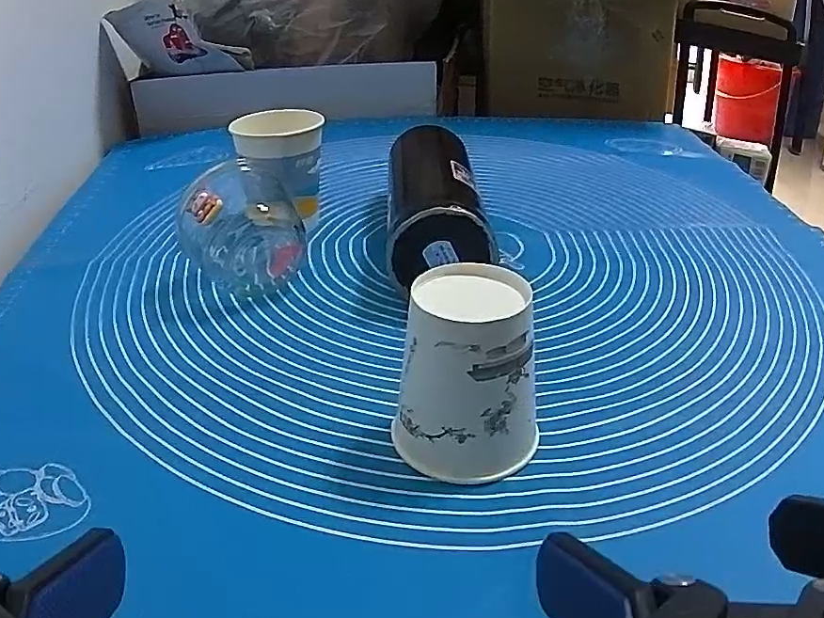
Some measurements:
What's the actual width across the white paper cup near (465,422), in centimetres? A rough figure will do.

6 cm

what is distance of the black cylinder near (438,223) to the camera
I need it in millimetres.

393 mm

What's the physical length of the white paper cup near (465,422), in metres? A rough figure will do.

0.10 m

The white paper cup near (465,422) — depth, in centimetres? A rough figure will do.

29 cm

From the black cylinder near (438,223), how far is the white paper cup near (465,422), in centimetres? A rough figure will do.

15 cm

